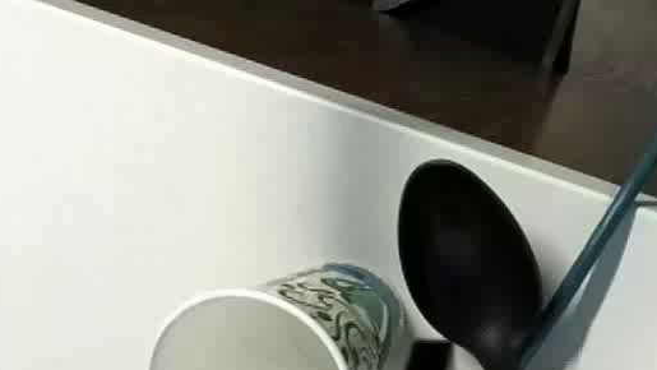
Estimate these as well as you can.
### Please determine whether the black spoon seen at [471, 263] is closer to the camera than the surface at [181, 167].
yep

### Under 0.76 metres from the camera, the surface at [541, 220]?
yep

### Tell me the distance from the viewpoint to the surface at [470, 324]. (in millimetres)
427 millimetres

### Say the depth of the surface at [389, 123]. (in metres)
0.468 metres

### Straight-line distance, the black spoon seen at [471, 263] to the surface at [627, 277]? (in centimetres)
8.3 centimetres

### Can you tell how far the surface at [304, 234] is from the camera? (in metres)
0.490 metres

